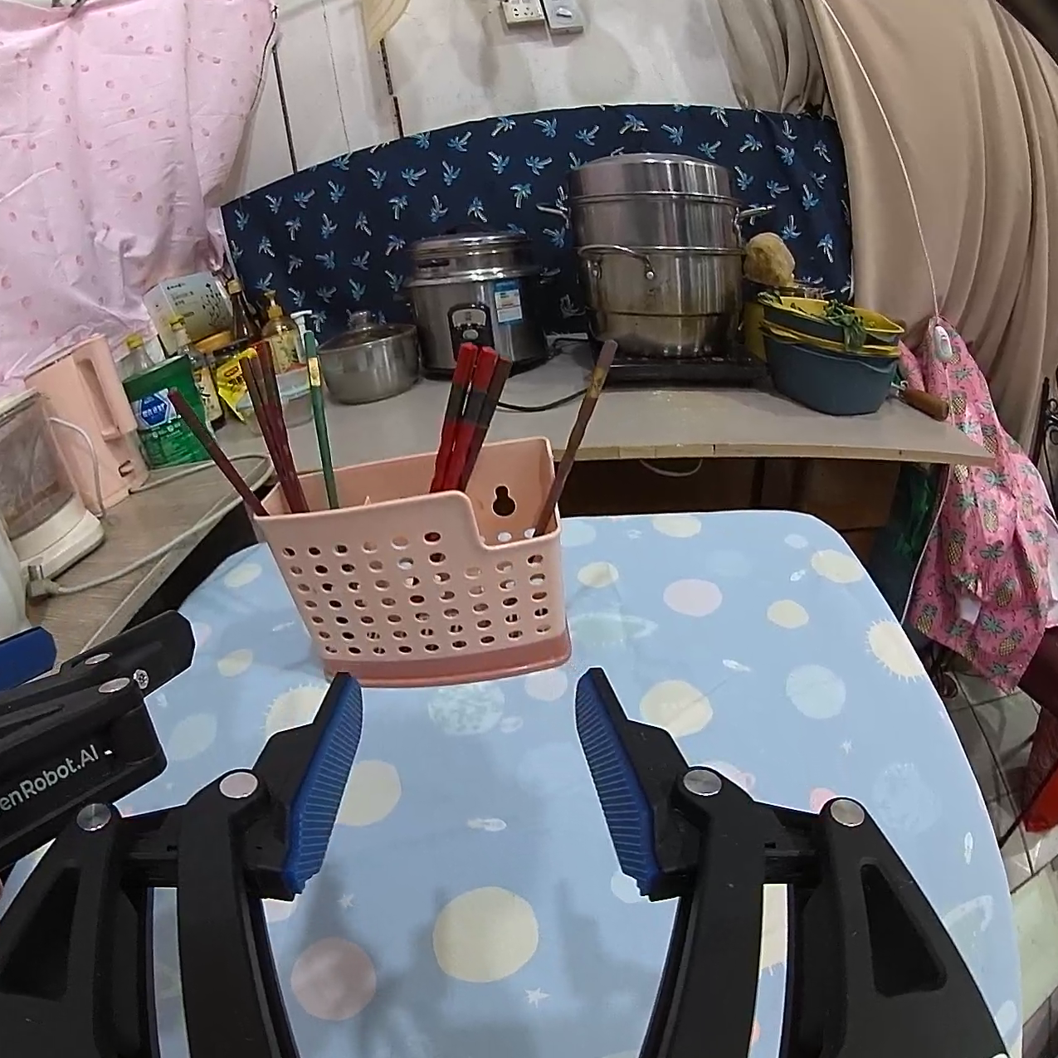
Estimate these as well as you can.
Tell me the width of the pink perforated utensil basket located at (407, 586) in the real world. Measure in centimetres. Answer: Approximately 17.7 centimetres
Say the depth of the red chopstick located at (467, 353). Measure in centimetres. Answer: Approximately 23.8 centimetres
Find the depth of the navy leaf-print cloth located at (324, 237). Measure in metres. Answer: Approximately 0.994 metres
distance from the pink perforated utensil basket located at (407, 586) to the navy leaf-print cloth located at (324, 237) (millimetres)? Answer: Approximately 1062 millimetres
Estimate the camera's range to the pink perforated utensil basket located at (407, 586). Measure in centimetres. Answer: Approximately 31.5 centimetres
